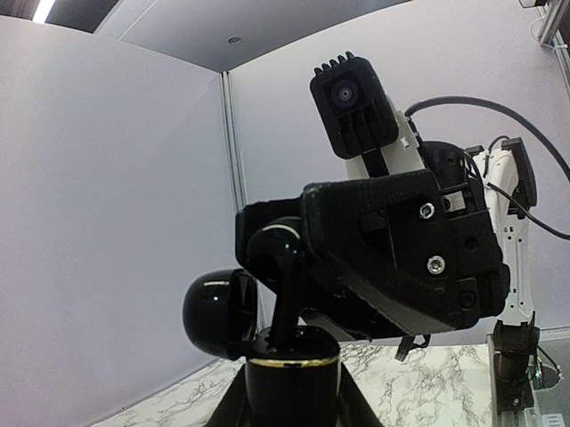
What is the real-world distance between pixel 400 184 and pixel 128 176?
73.1cm

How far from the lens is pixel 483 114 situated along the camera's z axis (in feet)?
1.951

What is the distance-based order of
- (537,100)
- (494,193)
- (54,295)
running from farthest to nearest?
(537,100) → (54,295) → (494,193)

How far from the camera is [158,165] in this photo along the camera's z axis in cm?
75.6

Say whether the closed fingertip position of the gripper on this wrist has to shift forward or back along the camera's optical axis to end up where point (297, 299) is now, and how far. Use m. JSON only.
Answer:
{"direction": "back", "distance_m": 0.024}

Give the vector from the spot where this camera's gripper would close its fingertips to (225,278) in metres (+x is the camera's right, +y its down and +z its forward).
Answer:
(-0.019, -0.037, -0.012)

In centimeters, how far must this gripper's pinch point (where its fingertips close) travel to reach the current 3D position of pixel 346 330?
2.7

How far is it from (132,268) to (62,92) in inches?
18.08

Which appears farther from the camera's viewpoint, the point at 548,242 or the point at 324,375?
the point at 548,242

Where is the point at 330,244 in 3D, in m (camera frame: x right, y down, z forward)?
(0.009, 0.006, 0.067)

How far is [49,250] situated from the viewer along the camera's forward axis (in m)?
0.488

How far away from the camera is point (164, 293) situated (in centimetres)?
72.8

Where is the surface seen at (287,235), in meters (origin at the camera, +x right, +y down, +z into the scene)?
(-0.001, 0.004, 0.069)

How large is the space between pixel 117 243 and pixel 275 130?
572mm

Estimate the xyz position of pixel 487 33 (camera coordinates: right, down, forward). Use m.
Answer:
(0.499, -0.471, 0.547)

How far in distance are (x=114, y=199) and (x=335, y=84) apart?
66.3cm

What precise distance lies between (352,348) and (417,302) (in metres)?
0.752

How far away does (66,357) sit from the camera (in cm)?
47.2

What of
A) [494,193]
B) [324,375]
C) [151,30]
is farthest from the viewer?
[151,30]

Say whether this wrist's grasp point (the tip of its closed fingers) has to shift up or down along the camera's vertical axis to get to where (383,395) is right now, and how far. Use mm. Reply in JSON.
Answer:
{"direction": "down", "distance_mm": 297}

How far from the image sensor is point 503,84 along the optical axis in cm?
55.3

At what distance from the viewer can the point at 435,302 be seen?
0.305 feet

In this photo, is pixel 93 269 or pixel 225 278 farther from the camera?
pixel 93 269

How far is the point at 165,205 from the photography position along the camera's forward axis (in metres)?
0.766

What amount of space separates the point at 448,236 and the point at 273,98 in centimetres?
89.9

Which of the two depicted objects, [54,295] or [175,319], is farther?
[175,319]

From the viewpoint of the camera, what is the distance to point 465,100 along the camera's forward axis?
61.2 cm
